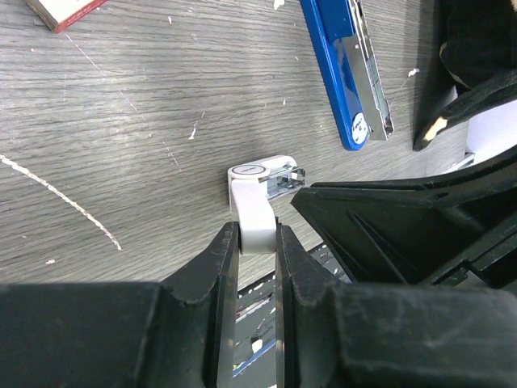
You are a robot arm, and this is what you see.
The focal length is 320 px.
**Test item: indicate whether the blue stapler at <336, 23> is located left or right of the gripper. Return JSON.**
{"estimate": "right"}

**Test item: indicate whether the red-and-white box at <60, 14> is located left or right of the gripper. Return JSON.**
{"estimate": "left"}

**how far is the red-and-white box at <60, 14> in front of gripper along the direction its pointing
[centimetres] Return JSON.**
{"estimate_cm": 3.9}

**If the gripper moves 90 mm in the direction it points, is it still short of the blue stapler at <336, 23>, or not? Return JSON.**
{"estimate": true}

